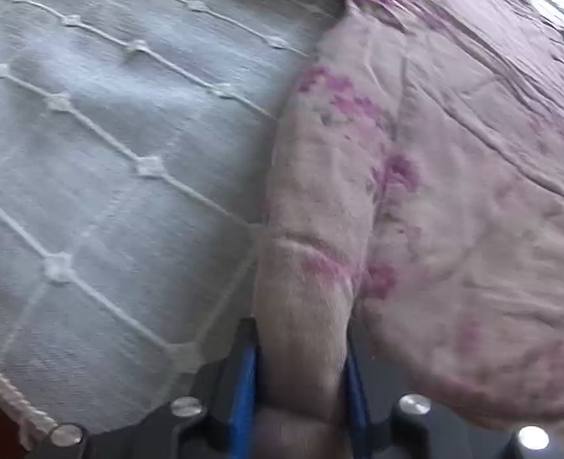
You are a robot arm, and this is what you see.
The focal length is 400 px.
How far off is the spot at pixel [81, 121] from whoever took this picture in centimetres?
19.9 cm
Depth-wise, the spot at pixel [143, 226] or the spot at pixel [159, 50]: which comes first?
the spot at pixel [143, 226]
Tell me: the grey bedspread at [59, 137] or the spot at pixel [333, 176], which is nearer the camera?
the spot at pixel [333, 176]
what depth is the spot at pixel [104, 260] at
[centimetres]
16.8 cm
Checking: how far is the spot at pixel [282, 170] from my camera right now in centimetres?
16.0 cm
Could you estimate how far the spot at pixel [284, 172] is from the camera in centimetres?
15.9 cm
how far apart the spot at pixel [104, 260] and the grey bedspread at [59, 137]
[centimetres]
8.1 cm
